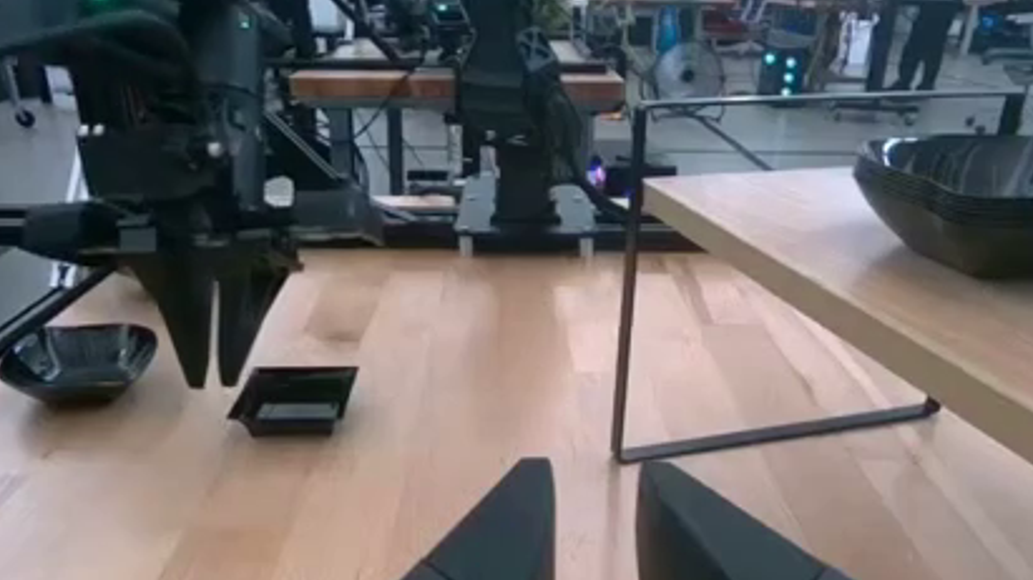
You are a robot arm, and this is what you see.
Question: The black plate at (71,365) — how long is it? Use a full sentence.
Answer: The estimated length of the black plate at (71,365) is 9.0 centimetres.

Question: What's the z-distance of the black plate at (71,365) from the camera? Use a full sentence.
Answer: In camera coordinates, the black plate at (71,365) has a depth of 53.7 centimetres.

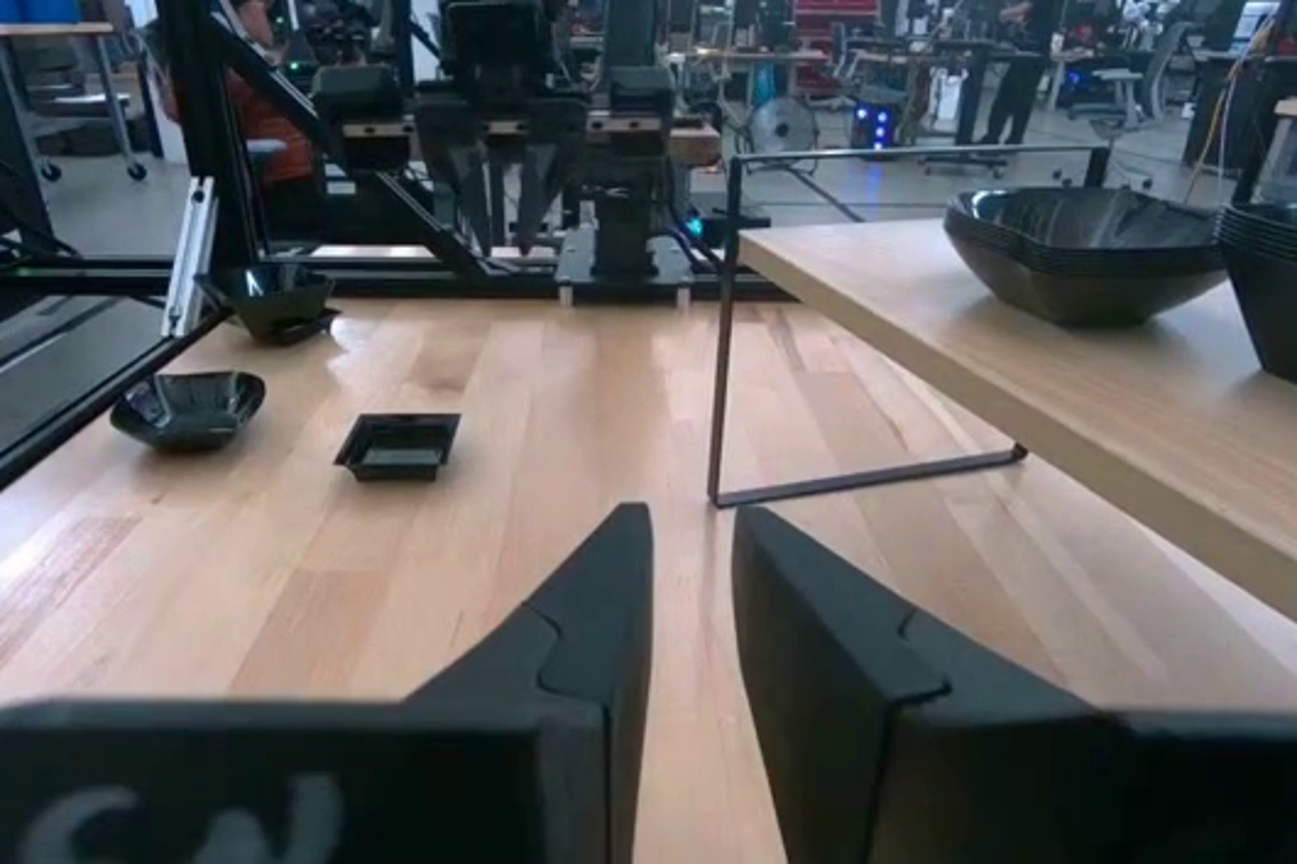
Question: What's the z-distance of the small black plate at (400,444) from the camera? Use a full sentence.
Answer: In camera coordinates, the small black plate at (400,444) has a depth of 52.3 centimetres.

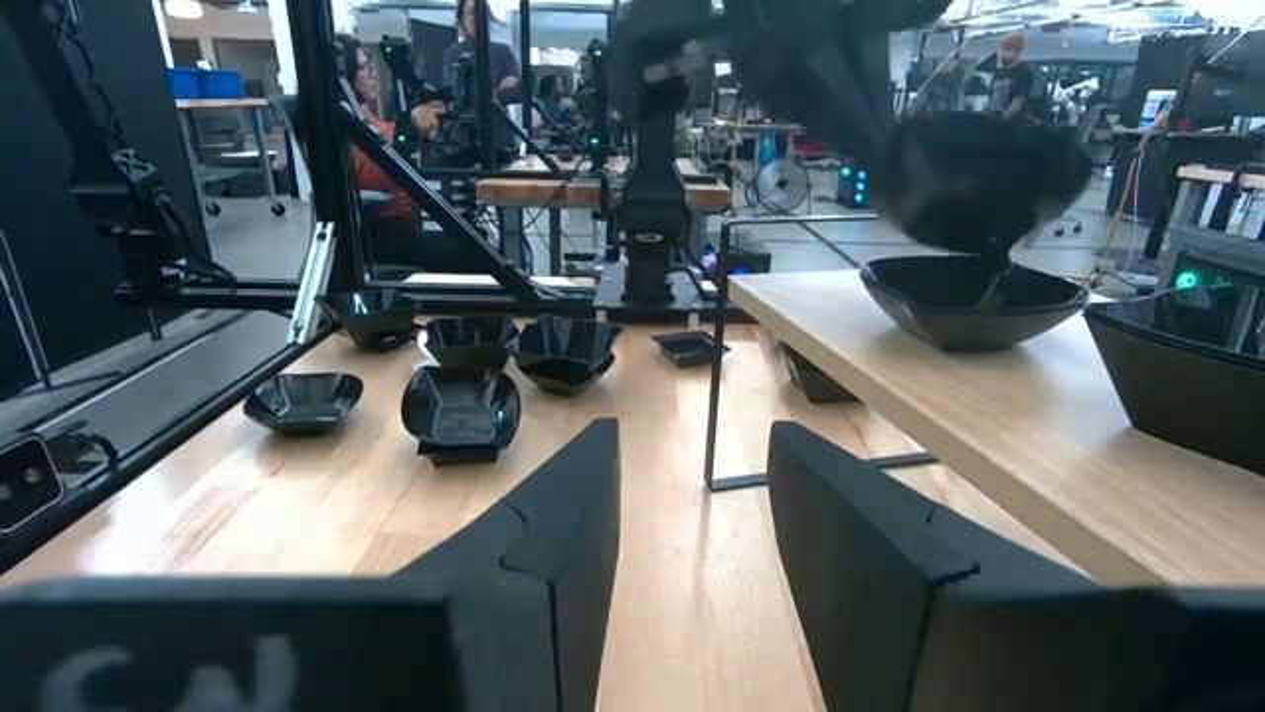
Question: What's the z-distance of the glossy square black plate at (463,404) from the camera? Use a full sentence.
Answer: In camera coordinates, the glossy square black plate at (463,404) has a depth of 52.3 centimetres.

